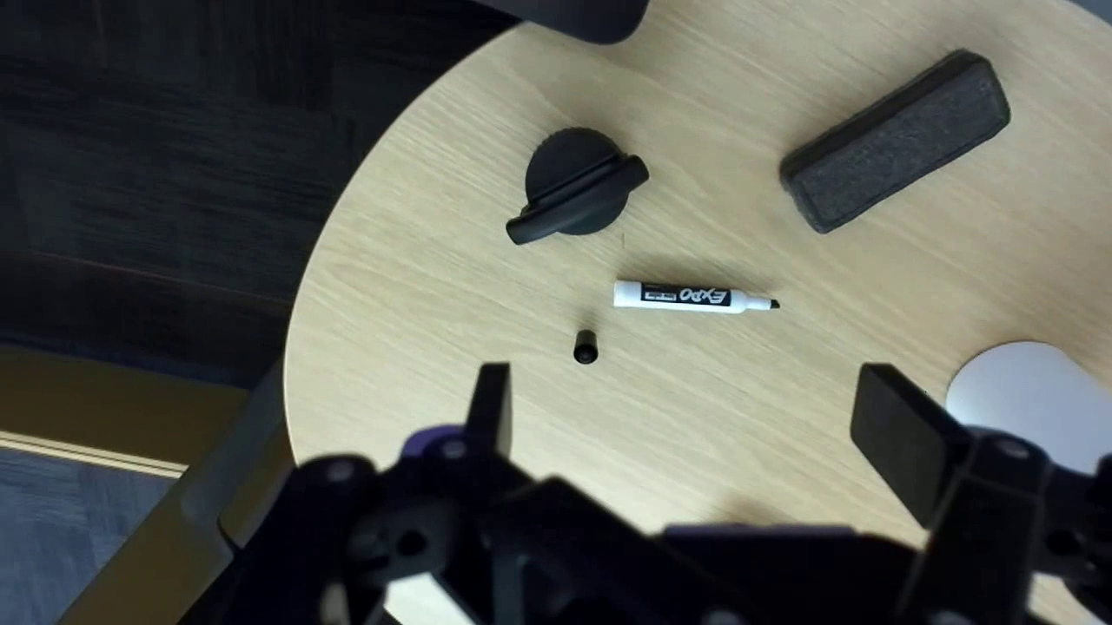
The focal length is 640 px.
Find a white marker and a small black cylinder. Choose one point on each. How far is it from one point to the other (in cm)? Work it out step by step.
White marker: pixel (635, 293), depth ≈ 45.3 cm
Small black cylinder: pixel (585, 352), depth ≈ 47.0 cm
Offset in the image plane ≈ 5.6 cm
Depth offset = 47.0 − 45.3 = 1.7 cm
Distance = √(offset in the image plane² + depth offset²) = √(5.6² + 1.7²) = 5.9 cm
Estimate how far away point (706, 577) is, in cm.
7.6
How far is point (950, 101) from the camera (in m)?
0.372
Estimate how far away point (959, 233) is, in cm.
43.7
